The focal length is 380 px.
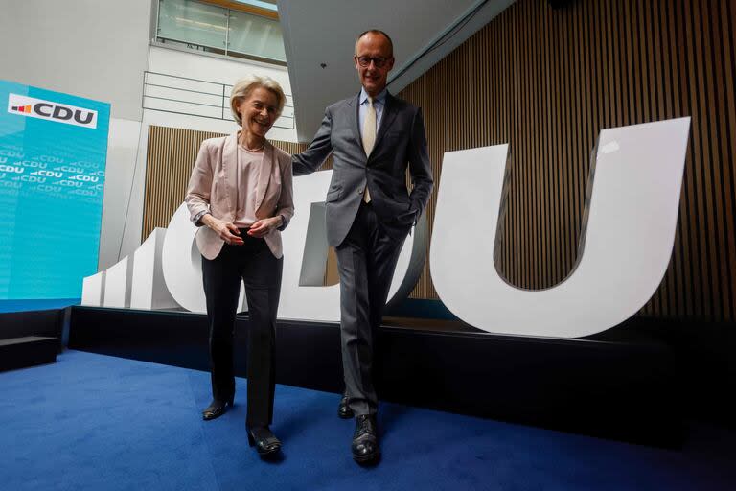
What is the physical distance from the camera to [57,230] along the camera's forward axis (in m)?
4.24

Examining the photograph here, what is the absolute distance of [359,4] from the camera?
3783 mm

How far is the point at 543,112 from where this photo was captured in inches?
126

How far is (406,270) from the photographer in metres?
2.15

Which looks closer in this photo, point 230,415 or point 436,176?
point 230,415

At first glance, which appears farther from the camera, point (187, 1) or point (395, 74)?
point (187, 1)

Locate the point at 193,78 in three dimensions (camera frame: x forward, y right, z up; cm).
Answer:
(711, -330, 315)

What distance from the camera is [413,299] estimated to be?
4.41 meters

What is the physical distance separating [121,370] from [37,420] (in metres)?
1.02

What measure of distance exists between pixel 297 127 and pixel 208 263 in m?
5.91

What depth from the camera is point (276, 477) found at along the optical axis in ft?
3.87

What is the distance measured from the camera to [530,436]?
1524 millimetres

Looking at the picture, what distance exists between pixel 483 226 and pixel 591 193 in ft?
1.63

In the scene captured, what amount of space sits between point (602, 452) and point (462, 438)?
50 centimetres

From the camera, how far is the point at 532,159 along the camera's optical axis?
10.8ft

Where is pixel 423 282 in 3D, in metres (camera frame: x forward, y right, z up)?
(4.65, 0.68, -0.46)

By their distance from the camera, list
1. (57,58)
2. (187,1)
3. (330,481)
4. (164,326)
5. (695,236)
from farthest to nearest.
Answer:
(187,1), (57,58), (164,326), (695,236), (330,481)

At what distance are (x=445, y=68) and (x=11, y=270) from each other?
17.1 ft

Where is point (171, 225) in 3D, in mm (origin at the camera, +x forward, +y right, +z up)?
(3072, -1606, 160)

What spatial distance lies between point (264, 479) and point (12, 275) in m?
4.37

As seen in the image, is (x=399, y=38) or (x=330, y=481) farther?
(x=399, y=38)

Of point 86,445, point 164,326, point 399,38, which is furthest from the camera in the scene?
point 399,38

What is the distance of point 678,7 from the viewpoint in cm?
232
